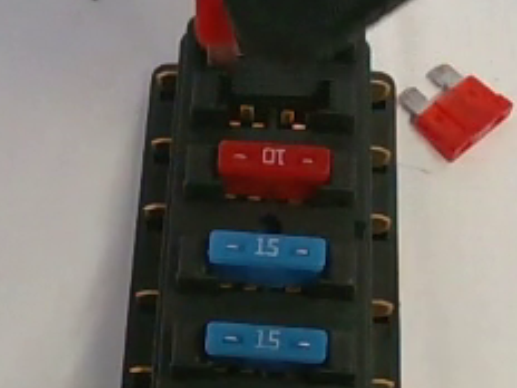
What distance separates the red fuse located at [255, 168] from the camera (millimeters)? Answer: 150 mm
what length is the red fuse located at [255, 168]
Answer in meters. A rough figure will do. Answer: 0.02 m
